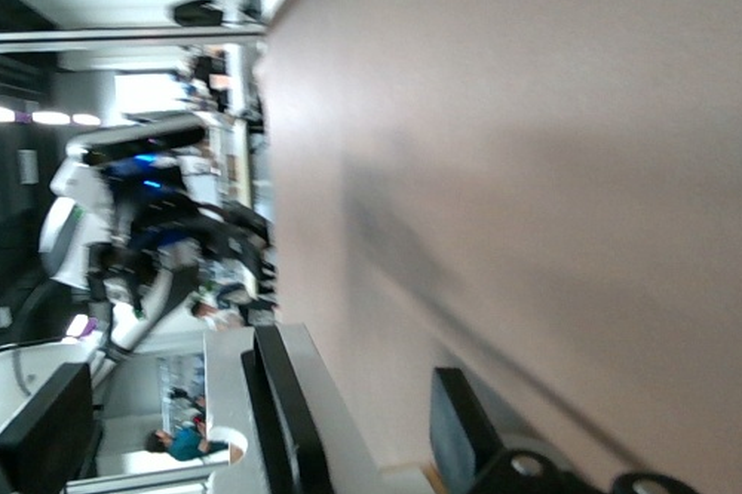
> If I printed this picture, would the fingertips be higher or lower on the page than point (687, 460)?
The fingertips are higher in the picture.
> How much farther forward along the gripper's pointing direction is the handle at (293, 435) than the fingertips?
The approach-axis offset between the TCP and the handle at (293, 435) is 25 mm.
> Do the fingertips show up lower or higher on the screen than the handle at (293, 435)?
The fingertips are higher in the picture.
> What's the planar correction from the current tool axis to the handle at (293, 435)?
Aligning the claw with the handle at (293, 435) in the gripper's frame takes 8 mm right and 33 mm down.
